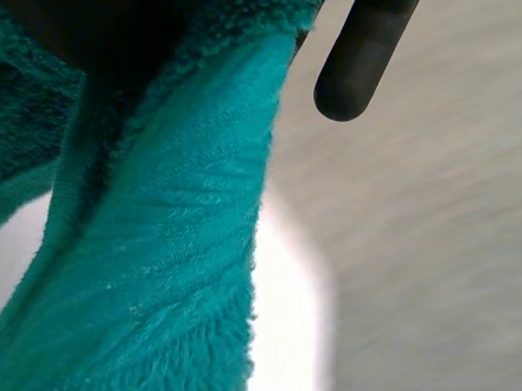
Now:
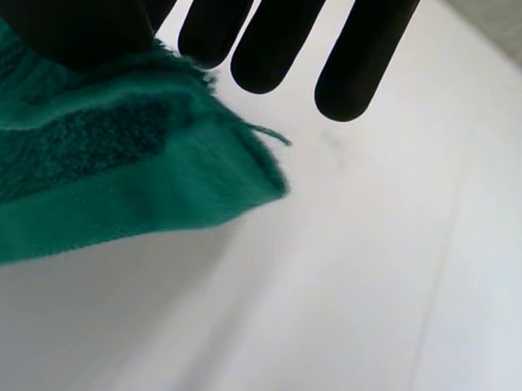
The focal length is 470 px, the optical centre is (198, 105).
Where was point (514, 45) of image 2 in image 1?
[315, 205]
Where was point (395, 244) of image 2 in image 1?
out of view
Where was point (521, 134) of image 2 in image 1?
[308, 306]
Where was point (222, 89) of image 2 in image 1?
out of view
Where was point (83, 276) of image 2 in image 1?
out of view
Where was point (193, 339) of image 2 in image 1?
out of view
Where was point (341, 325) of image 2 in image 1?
out of view
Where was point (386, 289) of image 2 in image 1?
out of view
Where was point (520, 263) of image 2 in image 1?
out of view
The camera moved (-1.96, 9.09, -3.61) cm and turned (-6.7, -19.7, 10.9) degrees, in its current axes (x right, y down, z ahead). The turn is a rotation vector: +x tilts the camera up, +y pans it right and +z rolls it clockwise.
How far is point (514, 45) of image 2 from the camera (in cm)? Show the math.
In image 1: (315, 205)
Lens distortion: small
With the camera's turn undone = (315, 205) rotated by (6.7, 19.7, -10.9) degrees = (522, 116)
Disparity in y = 116 - 45 = 71 px
Pixels from centre = 116 - 105 = 11 px
Depth = (focal length * move down - pixels from centre * move ahead) / disparity = (470 * 9.09 - 11 * (-3.61)) / 71 = (4272.3 - (-39.71)) / 71 = 4312.01 / 71 = 60.7 cm
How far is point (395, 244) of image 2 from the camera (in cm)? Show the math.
In image 1: out of view, so can't triangulate
Estimated depth ≈ 31.2 cm
